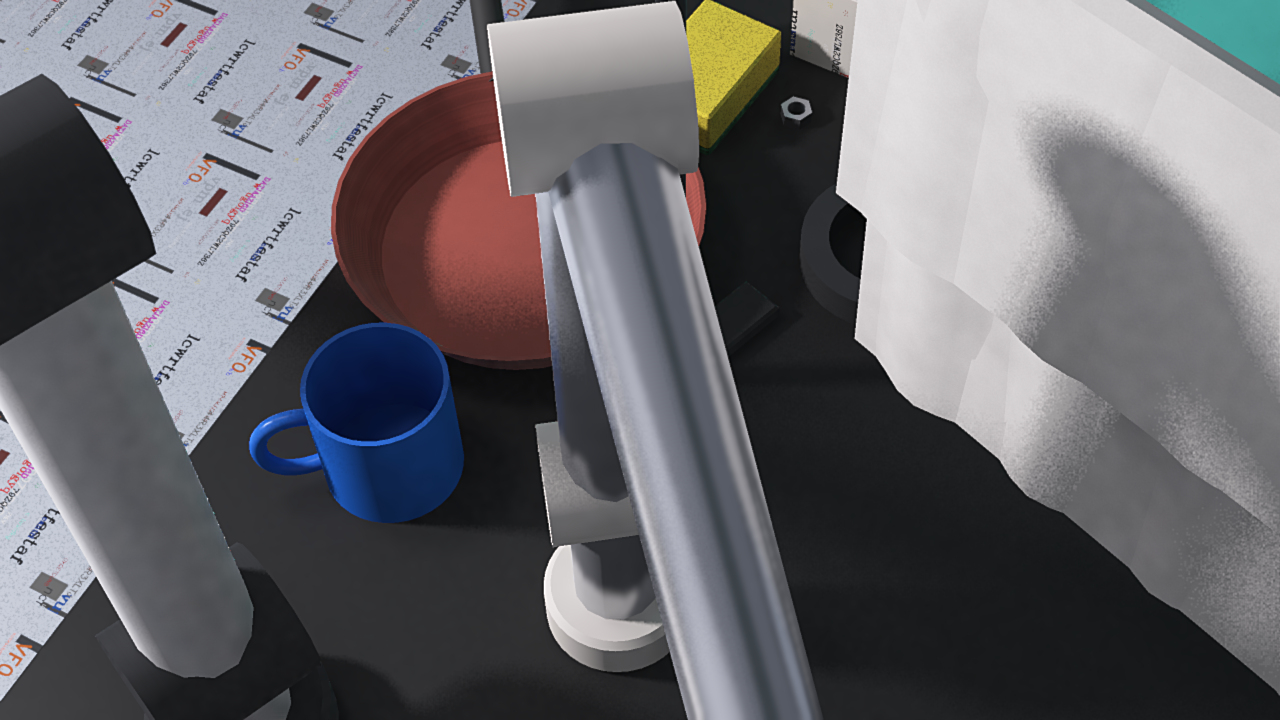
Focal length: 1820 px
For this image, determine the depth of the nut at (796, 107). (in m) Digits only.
1.26
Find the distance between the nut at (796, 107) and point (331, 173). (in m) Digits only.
0.94
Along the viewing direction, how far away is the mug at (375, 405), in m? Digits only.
1.12
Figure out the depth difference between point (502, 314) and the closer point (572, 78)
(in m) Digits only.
0.53
